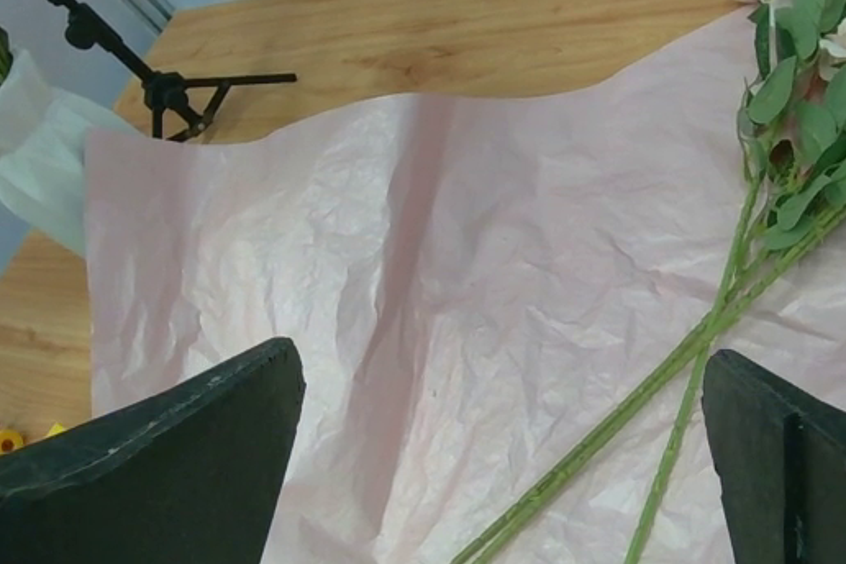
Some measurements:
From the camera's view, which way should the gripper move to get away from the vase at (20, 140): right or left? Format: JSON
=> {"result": "right"}
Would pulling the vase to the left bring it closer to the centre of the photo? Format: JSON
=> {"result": "no"}
